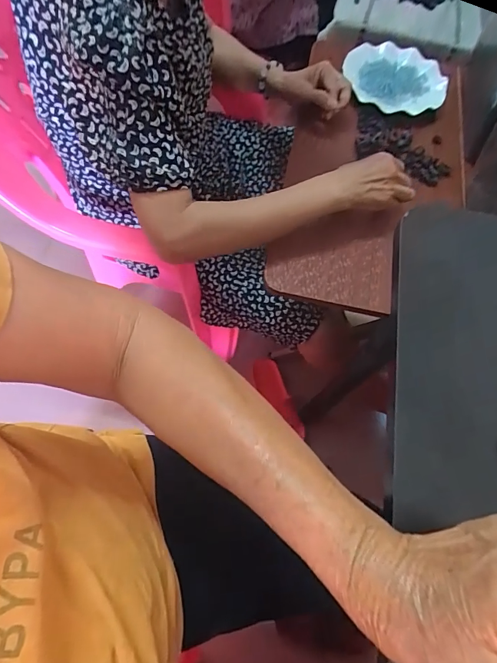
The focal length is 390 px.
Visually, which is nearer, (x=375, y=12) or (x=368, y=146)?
(x=368, y=146)

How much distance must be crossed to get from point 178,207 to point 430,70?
61.9 cm

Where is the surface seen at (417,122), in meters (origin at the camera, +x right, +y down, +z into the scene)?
(0.302, -0.373, 0.696)

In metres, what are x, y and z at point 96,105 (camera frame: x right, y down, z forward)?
(-0.185, -0.276, 0.474)

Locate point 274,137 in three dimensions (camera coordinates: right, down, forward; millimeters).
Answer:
(54, -399, 800)

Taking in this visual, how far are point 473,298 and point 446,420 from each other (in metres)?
0.164

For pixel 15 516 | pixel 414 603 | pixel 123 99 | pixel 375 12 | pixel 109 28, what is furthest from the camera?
pixel 375 12

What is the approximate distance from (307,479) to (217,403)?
64 mm

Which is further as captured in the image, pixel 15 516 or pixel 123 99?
pixel 123 99

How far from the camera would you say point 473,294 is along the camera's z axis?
441 millimetres

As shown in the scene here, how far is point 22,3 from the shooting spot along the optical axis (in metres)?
0.450

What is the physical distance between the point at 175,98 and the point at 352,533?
47.8 centimetres

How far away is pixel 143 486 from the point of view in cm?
35.5

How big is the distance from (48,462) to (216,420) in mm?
139

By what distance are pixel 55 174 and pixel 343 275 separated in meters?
0.543

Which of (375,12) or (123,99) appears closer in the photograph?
(123,99)

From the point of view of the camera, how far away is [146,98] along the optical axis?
0.432 m

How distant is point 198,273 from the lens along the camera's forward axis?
27.03 inches

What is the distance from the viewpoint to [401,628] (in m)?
0.161

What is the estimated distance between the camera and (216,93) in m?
0.805

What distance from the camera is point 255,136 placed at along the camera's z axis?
2.620 feet

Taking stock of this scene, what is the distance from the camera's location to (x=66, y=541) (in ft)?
0.750

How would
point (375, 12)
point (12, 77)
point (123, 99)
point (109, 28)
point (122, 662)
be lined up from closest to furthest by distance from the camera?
point (122, 662) < point (109, 28) < point (123, 99) < point (12, 77) < point (375, 12)
